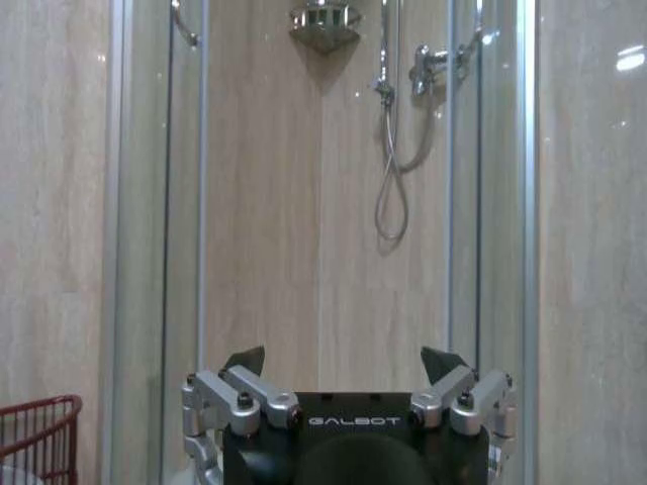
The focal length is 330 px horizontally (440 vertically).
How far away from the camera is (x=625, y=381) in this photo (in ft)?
2.538

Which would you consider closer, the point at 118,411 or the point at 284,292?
the point at 118,411

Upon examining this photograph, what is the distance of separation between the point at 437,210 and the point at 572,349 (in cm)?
47.2

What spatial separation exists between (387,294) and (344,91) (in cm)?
69.0

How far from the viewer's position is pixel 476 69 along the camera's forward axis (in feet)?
2.164

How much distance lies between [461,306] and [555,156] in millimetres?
504

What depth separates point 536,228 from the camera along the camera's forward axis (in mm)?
899

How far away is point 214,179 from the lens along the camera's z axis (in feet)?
3.749

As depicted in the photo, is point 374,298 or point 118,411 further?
point 374,298

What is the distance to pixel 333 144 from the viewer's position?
4.768ft

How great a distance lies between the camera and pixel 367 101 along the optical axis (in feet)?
4.415

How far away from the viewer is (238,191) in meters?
1.207

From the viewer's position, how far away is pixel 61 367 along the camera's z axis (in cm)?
83.4

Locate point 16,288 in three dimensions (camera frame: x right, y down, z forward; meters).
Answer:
(-0.745, 0.073, 0.779)

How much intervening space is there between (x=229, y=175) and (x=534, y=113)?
96.9 cm

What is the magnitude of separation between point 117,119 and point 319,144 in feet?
2.660

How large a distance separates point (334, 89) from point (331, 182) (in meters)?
0.318

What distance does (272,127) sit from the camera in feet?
4.322

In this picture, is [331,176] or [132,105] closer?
[132,105]

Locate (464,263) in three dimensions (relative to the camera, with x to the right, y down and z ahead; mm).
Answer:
(272, 23, 652)

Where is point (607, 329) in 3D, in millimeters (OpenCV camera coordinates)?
(684, 151, 799)
